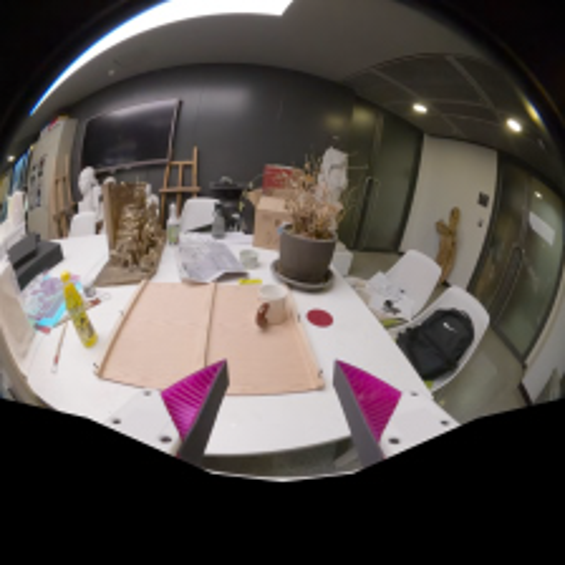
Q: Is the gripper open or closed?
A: It is open
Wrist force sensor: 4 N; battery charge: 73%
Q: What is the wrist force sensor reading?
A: 4 N
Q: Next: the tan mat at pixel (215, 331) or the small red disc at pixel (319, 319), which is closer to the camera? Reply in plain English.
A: Should be the tan mat.
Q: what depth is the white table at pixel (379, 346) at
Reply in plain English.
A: It's roughly 62.9cm from the lens.
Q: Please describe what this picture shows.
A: A gripper with pink-faced fingers reaches over a white table holding a tan mat, a mug, a yellow bottle, a red disc and a potted dry plant, in a room with white chairs and a dark wall.
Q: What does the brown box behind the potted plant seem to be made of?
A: Cardboard
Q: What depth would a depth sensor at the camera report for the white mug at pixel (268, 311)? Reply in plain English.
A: Close to 63.1cm.
